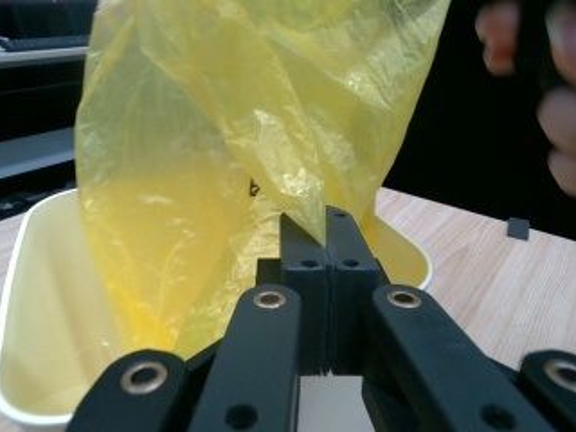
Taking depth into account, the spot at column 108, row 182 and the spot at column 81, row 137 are 2.8 centimetres apart.
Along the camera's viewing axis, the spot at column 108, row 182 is 20.7 centimetres out.
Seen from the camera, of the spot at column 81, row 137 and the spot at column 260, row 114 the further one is the spot at column 81, row 137.
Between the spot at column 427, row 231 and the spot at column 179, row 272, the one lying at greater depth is the spot at column 427, row 231.
